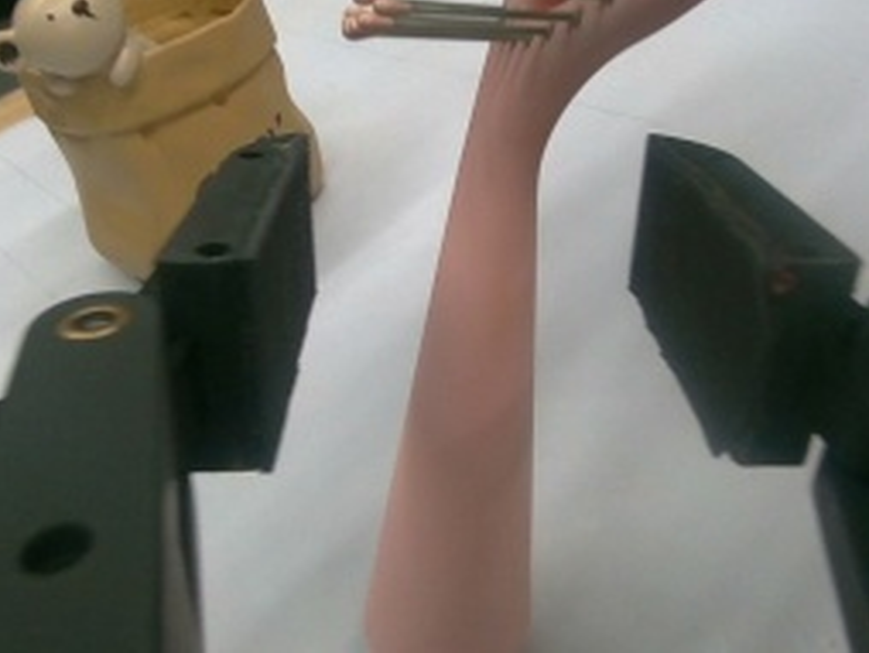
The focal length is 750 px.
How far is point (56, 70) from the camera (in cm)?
19.4
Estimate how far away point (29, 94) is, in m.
0.215
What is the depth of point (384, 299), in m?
0.227
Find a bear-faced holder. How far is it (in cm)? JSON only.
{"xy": [148, 70], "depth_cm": 20.5}
